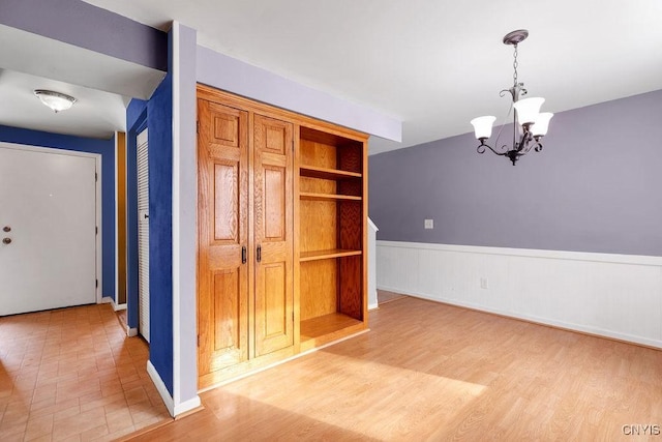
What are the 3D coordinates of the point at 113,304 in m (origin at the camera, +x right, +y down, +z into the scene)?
(-2.93, 1.13, 4.17)

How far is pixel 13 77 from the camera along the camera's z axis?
242cm

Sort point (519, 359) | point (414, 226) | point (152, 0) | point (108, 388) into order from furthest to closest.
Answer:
1. point (414, 226)
2. point (519, 359)
3. point (108, 388)
4. point (152, 0)

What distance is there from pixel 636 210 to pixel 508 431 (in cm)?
263

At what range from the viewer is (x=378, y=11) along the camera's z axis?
178cm

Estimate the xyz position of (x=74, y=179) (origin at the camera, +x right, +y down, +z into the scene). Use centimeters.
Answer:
(-341, -55, 413)

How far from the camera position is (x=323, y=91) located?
9.34 feet

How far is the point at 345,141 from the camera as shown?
3.34m

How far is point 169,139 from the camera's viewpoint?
1.92 meters

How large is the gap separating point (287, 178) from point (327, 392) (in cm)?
168

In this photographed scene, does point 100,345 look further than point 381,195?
No

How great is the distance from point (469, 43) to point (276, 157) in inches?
63.8

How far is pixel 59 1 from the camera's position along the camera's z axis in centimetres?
158

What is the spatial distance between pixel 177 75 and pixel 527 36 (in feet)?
7.30

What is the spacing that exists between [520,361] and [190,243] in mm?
2796

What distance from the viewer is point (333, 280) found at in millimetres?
3654

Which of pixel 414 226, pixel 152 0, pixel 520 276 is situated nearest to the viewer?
pixel 152 0

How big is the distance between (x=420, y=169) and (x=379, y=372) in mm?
3194

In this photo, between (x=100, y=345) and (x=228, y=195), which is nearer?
(x=228, y=195)

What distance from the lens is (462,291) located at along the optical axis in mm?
4250

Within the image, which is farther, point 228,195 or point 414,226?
point 414,226

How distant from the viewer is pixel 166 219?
1.98 meters

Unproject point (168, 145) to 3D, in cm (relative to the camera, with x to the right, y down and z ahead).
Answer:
(-102, -47, 193)
